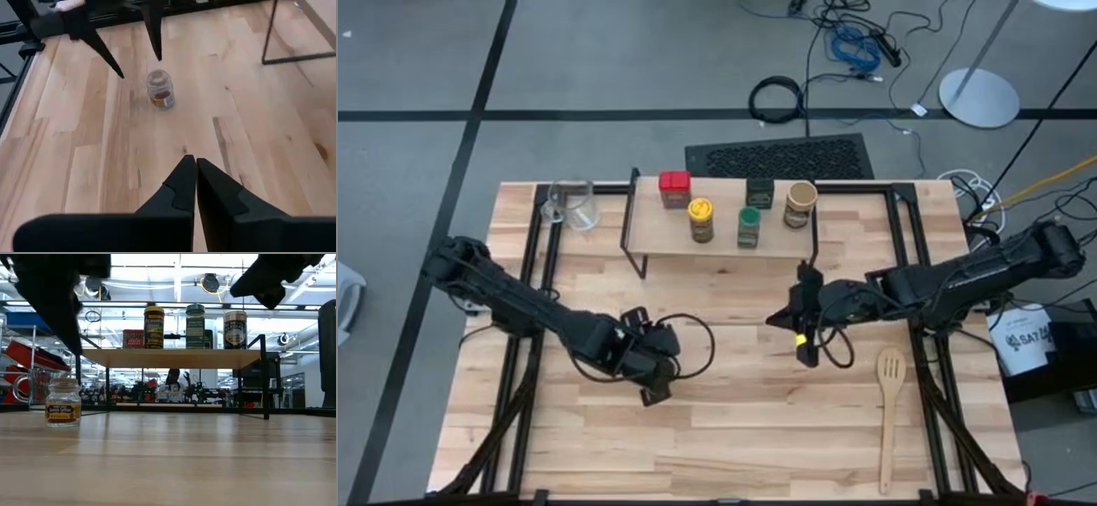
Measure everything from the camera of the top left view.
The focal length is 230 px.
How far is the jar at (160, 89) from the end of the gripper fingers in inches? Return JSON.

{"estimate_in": 10.0}

